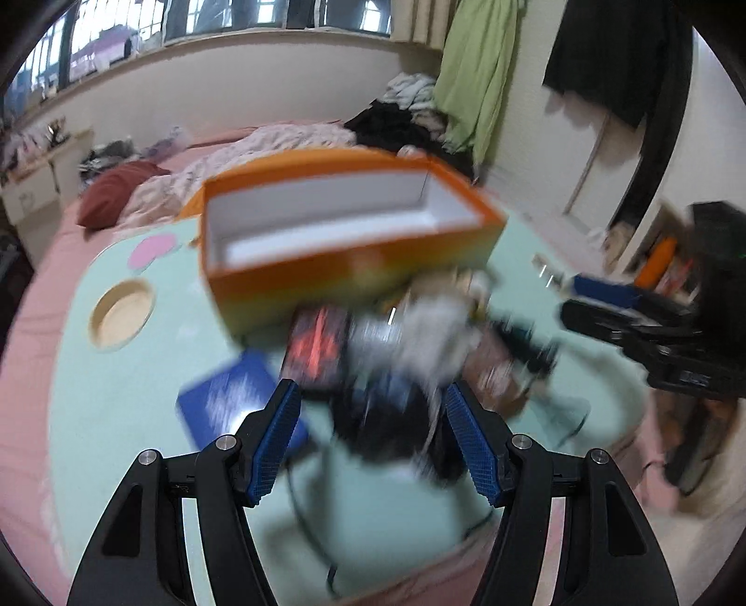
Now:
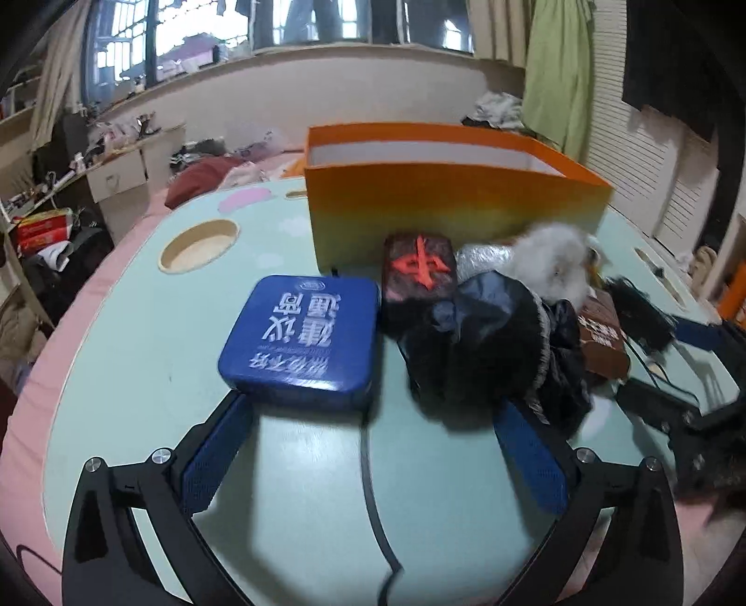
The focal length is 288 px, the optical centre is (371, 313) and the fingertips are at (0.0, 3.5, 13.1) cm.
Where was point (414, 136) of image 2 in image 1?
[307, 175]
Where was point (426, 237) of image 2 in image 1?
[326, 312]
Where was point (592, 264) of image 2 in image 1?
[476, 311]
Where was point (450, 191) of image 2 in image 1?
[348, 264]
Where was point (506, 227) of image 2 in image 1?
[404, 277]
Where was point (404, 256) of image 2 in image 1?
[303, 339]
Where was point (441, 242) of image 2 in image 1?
[339, 317]
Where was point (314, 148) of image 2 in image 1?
[210, 201]
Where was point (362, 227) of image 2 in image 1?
[268, 303]
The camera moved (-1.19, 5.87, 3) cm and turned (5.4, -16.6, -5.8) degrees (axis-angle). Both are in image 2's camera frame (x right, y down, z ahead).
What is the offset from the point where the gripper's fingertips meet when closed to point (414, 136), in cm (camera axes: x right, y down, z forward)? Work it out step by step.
In image 1: (307, 175)
Lens distortion: too large to triangulate
Estimated depth ≈ 23.2 cm
Right of the camera ≈ 4.0 cm
Down from the camera ≈ -16.7 cm
Offset = (right, down, depth) - fingertips = (4.0, -16.7, 23.2) - (0.0, 3.5, 13.1) = (4.0, -20.2, 10.1) cm
If I closed now, would that point be between the fingertips? no
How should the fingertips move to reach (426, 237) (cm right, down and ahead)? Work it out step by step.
In image 1: (326, 312)
Lens distortion: small
Without the rotation = (326, 312) rotated by (-5.4, 16.6, 5.8) degrees = (409, 339)
Shift in y = 339 - 237 = 102 px
Pixels from centre = 339 - 313 = 26 px
Depth = (focal length · move down - pixels from centre · move ahead) / shift = (288 · 5.87 - 26 · 3) / 102 = (1690.56 - 78) / 102 = 1612.56 / 102 = 15.8 cm
Right of the camera ≈ 3.1 cm
Down from the camera ≈ -4.3 cm
Offset = (right, down, depth) - fingertips = (3.1, -4.3, 15.8) - (0.0, 3.5, 13.1) = (3.1, -7.8, 2.7) cm
If I closed now, would that point be between the fingertips? no
